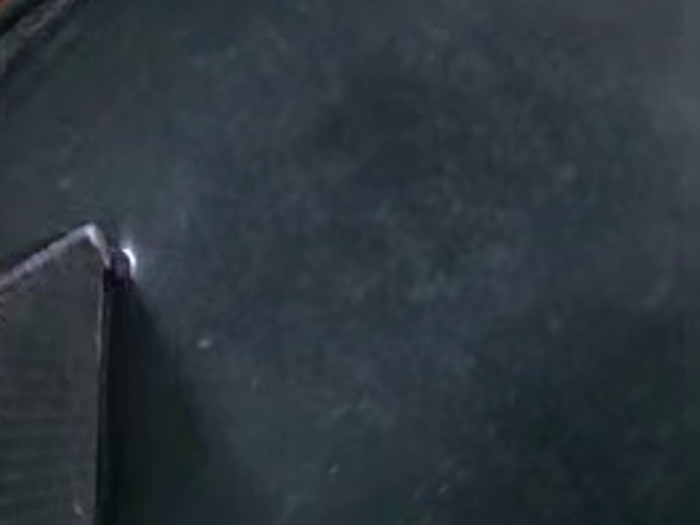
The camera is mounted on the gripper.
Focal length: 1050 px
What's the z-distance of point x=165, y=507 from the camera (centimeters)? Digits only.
9.7
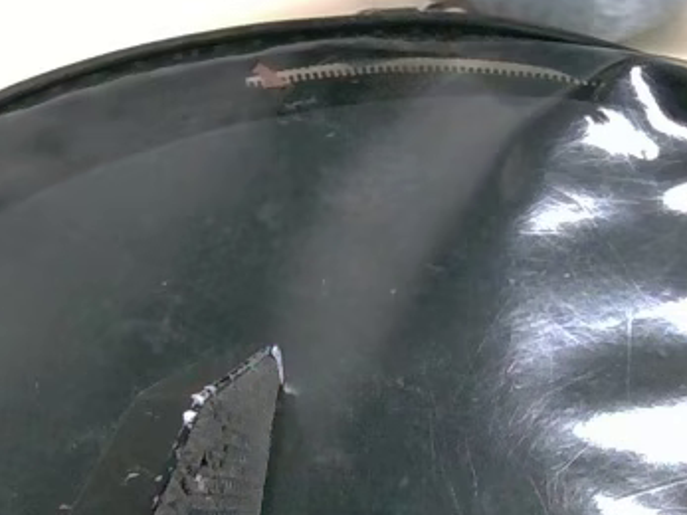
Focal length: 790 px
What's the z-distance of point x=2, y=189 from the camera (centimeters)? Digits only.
14.0
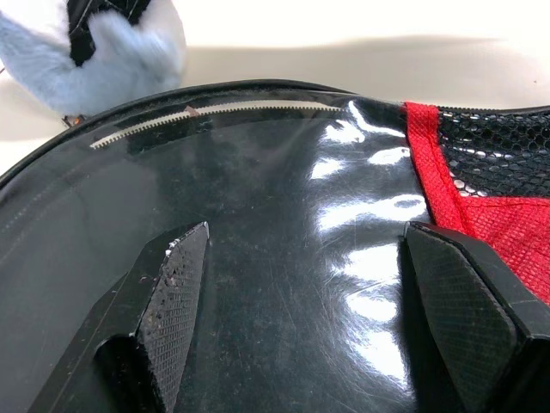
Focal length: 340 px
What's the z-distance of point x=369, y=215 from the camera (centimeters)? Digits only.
11.1
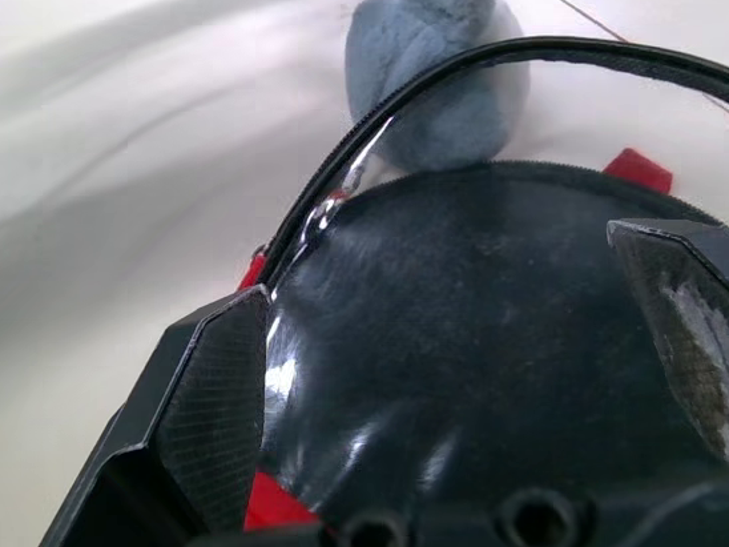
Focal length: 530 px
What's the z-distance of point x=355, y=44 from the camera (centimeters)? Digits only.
18.8
